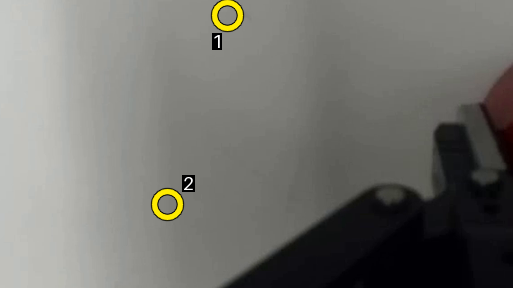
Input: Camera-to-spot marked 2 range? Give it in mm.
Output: Approximately 206 millimeters
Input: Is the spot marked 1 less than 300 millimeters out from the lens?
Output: Yes
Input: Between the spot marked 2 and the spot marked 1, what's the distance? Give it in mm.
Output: Approximately 59 millimeters
